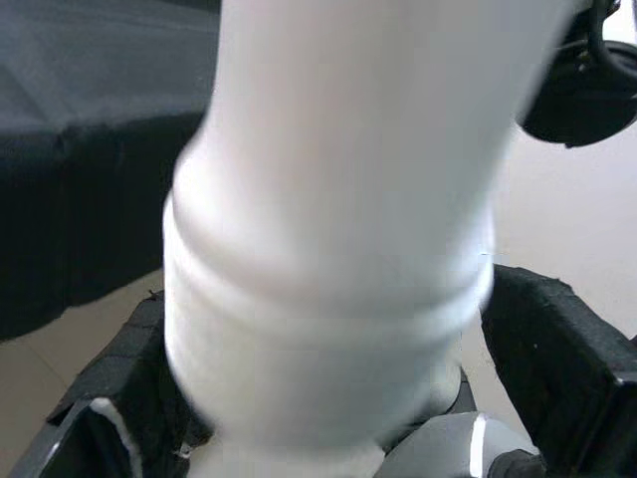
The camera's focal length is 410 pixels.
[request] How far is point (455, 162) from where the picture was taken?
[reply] 61 millimeters
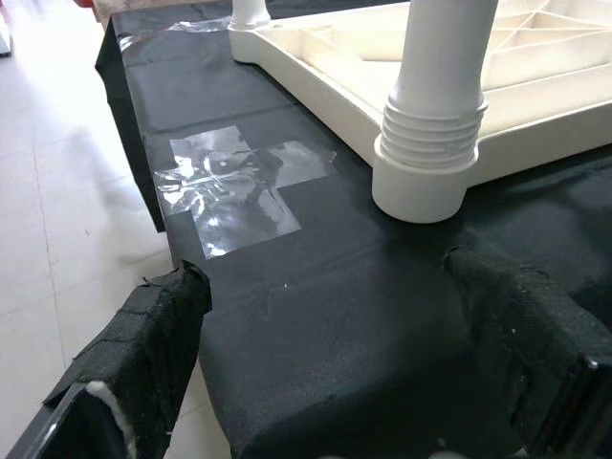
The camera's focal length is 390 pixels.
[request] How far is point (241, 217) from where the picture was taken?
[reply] 230 millimeters
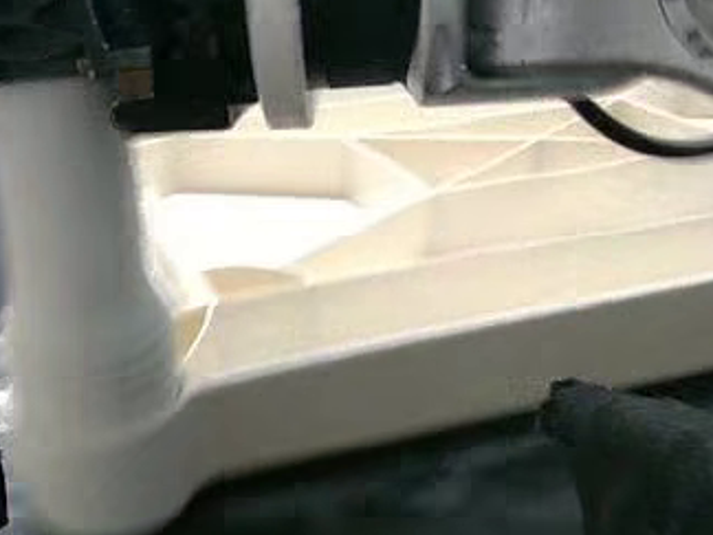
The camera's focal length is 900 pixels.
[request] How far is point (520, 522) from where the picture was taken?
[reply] 252 millimeters
